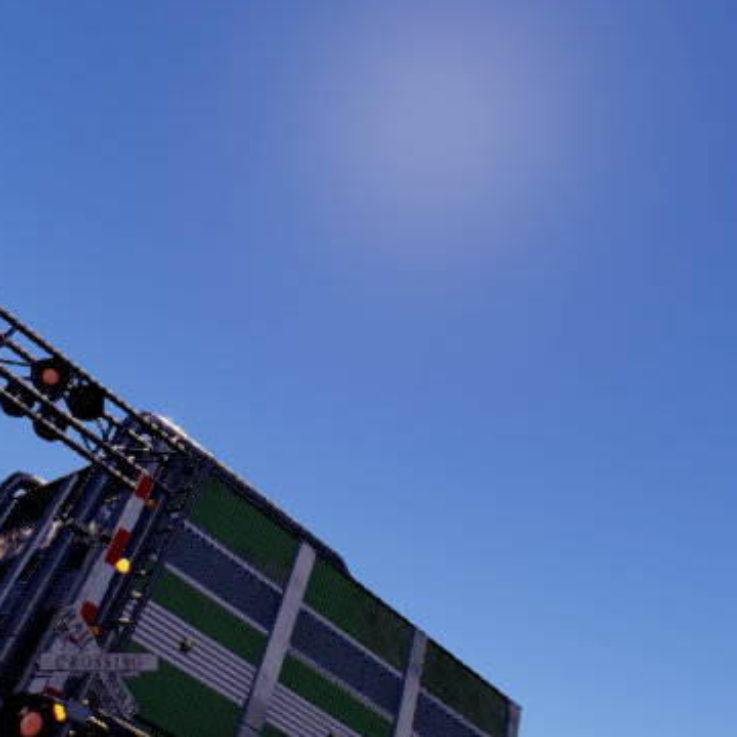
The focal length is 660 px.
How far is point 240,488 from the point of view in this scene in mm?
28092

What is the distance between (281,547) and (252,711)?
6292 millimetres

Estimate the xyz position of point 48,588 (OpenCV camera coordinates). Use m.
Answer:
(-10.84, 7.49, 20.73)

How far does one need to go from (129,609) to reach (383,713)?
44.1 feet

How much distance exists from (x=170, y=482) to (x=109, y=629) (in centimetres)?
329

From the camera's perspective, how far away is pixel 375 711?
29.2m

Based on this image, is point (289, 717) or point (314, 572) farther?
point (314, 572)

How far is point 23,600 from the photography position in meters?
20.1

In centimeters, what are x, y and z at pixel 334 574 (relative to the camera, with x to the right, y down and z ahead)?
(-177, 935, 2980)

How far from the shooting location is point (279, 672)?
85.3ft

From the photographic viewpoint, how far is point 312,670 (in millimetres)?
27258

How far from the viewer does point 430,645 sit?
33.2m

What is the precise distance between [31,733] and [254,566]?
723 inches

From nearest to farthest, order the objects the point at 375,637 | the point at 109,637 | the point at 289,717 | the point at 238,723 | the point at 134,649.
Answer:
the point at 109,637, the point at 134,649, the point at 238,723, the point at 289,717, the point at 375,637

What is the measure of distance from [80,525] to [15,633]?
3905 mm

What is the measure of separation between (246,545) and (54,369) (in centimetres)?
1719

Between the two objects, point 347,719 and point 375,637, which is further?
point 375,637

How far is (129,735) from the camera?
625 inches

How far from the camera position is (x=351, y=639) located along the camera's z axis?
2938 cm

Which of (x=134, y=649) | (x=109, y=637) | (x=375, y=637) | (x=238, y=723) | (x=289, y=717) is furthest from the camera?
(x=375, y=637)

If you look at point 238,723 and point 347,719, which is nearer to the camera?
point 238,723

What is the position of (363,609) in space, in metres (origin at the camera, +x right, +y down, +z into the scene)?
(-0.50, 11.08, 30.51)

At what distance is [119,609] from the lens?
11.9 meters
